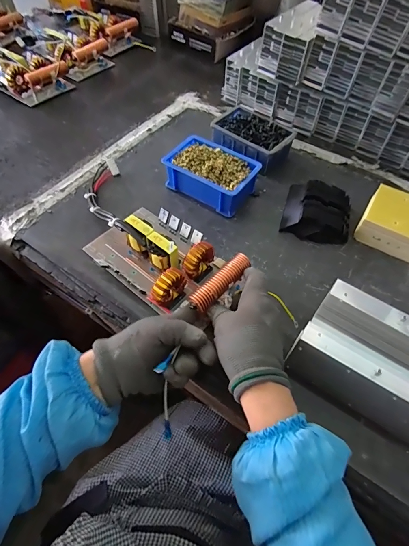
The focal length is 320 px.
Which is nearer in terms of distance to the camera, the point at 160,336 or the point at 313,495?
the point at 313,495

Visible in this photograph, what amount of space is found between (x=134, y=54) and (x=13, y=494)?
3.427 ft

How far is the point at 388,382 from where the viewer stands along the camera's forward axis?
32.1 cm

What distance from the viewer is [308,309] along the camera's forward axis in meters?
0.457

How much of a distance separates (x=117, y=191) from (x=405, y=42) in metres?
0.545

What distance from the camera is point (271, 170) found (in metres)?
0.641

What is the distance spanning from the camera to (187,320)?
404 mm

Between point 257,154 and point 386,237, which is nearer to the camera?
point 386,237

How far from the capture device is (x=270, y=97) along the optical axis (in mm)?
710

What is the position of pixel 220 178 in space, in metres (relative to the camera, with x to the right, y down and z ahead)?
(0.026, -0.156, 0.538)

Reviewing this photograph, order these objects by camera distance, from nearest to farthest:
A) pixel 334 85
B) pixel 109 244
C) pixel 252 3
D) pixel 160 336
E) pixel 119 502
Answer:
pixel 160 336 < pixel 119 502 < pixel 109 244 < pixel 334 85 < pixel 252 3

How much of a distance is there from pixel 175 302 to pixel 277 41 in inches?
22.01

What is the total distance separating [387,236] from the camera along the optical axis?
509mm

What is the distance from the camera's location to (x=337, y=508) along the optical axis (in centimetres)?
26.0

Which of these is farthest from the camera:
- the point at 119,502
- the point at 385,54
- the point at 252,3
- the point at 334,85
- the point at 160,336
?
the point at 252,3

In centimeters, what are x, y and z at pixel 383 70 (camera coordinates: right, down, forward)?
(31.9, -36.1, 57.7)

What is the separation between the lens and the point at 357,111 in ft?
2.108

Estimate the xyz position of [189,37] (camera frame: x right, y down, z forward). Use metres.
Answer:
(-0.042, -0.675, 0.929)

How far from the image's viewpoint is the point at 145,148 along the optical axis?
0.664m

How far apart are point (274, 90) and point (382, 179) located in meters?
0.295

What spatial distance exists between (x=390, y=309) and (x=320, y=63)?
517 mm

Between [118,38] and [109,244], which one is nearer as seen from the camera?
[109,244]

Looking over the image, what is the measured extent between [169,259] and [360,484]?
0.332 metres
